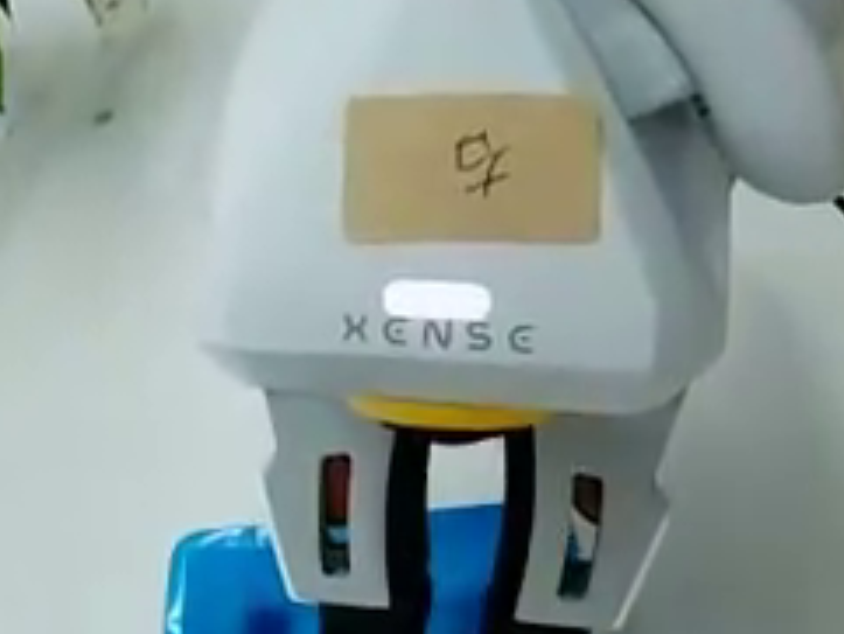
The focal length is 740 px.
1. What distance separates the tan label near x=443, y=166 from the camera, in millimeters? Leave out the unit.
74
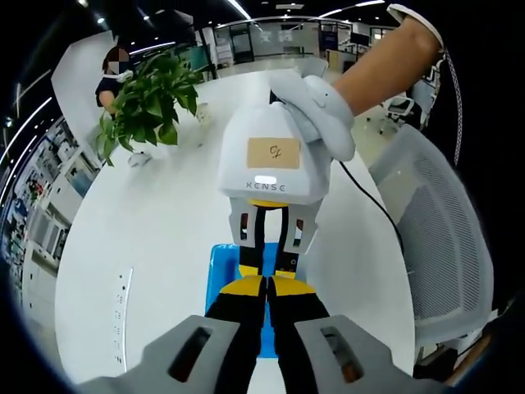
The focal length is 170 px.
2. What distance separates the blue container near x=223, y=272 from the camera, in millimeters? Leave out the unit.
266
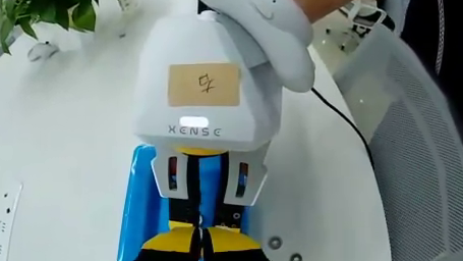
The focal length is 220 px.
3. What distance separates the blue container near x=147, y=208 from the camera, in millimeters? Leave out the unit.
239
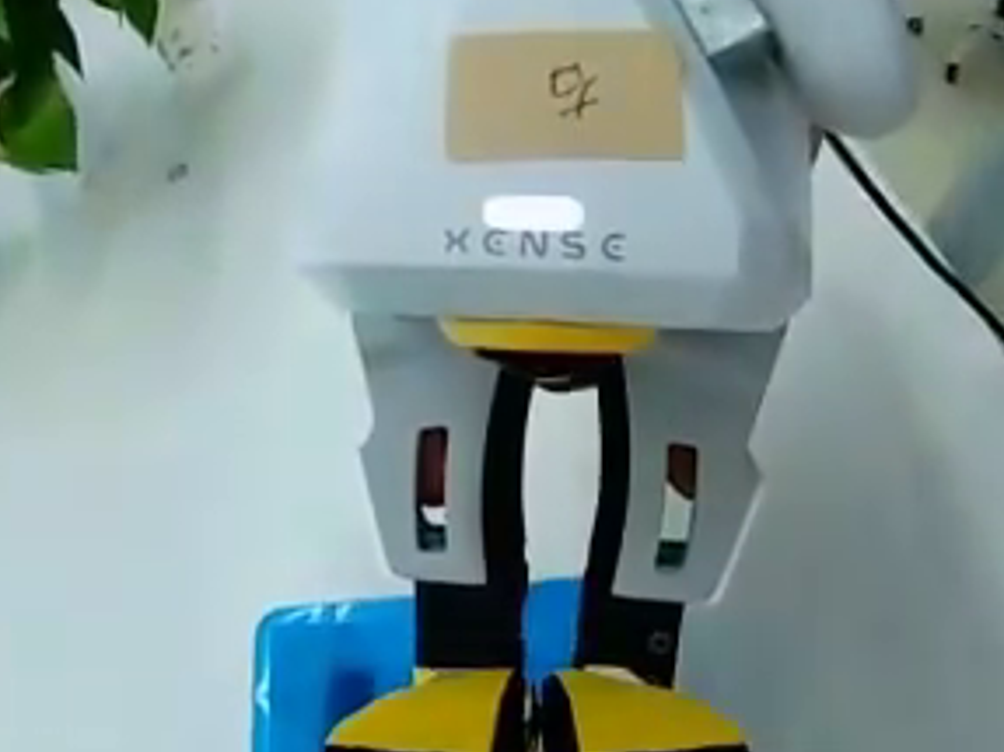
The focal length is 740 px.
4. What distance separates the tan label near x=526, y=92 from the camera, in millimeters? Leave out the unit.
79
